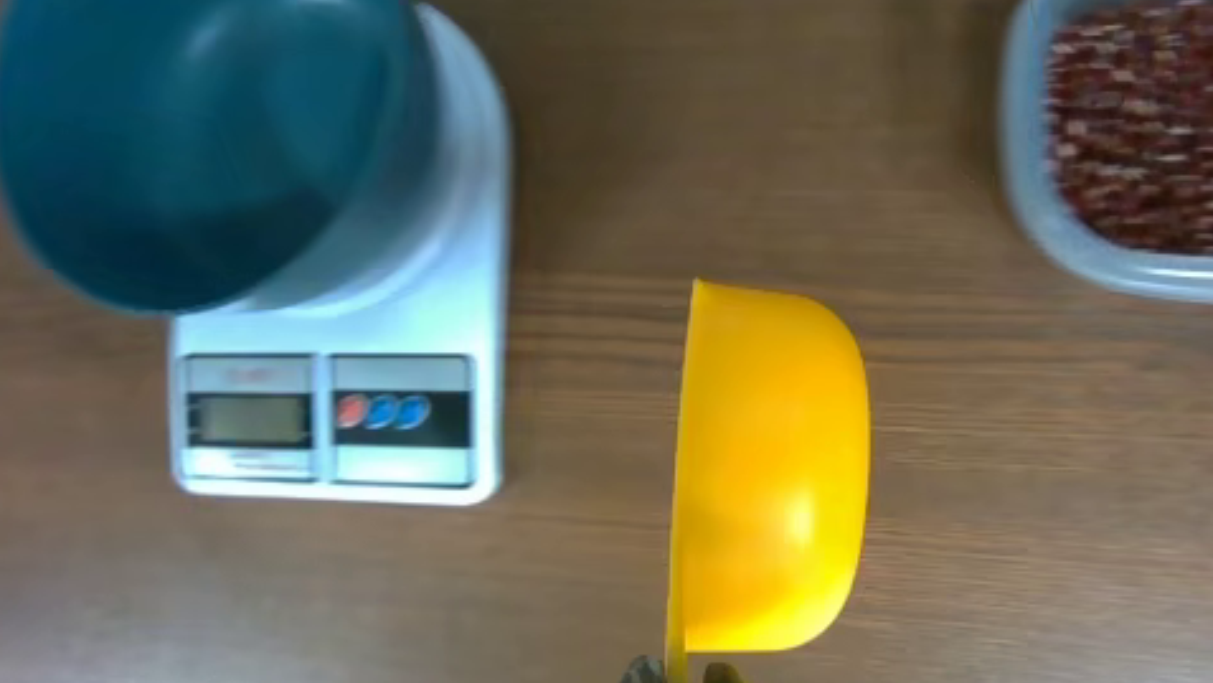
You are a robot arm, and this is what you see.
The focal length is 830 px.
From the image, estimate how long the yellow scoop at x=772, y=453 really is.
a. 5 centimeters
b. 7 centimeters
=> a
